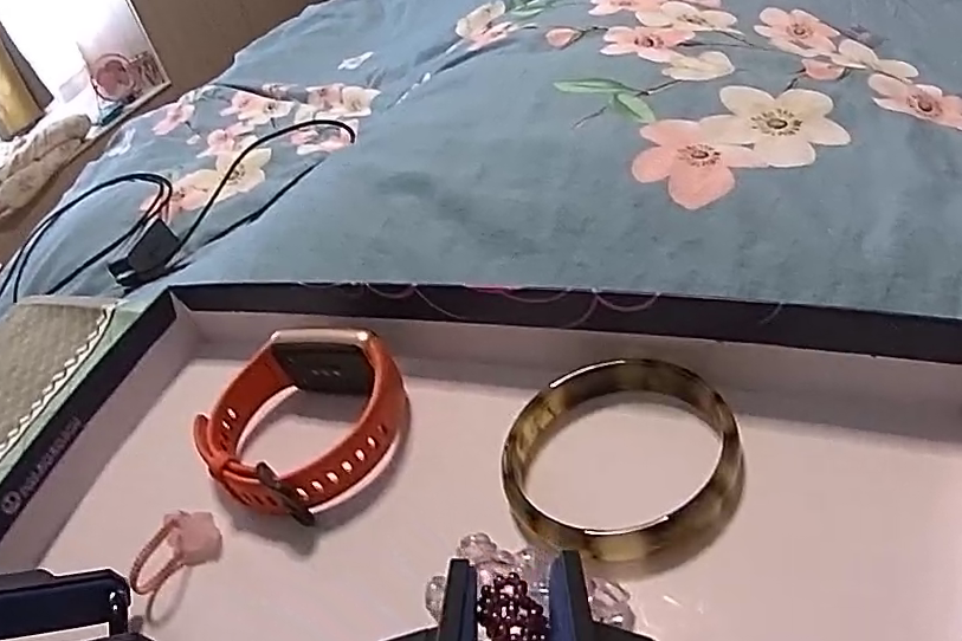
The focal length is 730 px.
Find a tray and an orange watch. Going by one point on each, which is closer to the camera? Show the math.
Tray: pixel (854, 610), depth ≈ 14.2 cm
Orange watch: pixel (302, 360), depth ≈ 23.2 cm
Comparison: 14.2 < 23.2
Answer: tray
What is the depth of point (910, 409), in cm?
16.6
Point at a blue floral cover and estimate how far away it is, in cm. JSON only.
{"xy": [867, 60], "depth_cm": 50.2}
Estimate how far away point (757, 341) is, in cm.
18.1
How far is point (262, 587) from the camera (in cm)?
19.4
